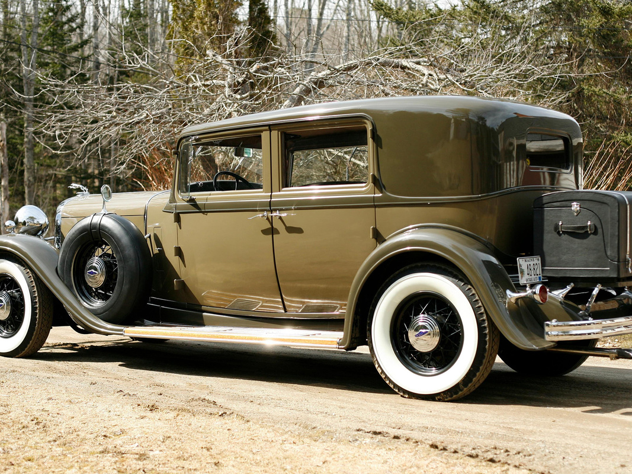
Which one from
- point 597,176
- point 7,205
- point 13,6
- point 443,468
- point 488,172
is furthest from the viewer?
point 13,6

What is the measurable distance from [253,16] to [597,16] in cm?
846

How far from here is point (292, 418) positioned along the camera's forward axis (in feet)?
13.0

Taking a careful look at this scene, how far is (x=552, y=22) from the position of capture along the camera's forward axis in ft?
60.0

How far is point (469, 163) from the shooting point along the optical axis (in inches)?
176

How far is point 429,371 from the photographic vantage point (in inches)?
175

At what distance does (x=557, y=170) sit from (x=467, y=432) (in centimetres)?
225

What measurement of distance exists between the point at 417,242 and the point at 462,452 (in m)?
1.47

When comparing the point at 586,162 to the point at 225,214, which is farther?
the point at 586,162

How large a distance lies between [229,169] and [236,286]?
4.25 feet

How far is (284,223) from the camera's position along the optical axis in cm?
515

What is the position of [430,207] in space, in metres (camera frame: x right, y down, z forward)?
(0.76, -0.19, 4.59)

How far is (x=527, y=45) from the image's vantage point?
13.1 m

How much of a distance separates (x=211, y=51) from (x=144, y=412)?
10370 millimetres

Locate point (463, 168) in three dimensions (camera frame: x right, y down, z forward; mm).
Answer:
(954, -442, 4492)

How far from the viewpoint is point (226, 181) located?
5.72 m

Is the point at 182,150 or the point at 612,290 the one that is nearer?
the point at 612,290

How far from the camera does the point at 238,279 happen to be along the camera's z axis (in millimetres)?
5462

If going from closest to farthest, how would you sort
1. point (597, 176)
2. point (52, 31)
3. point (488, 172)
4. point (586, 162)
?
point (488, 172) → point (597, 176) → point (586, 162) → point (52, 31)

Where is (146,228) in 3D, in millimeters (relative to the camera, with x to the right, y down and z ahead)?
(-1467, -74, 6039)

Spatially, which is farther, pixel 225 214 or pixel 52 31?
pixel 52 31

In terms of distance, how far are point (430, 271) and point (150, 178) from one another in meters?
9.71

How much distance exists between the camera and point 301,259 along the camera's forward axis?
509 centimetres
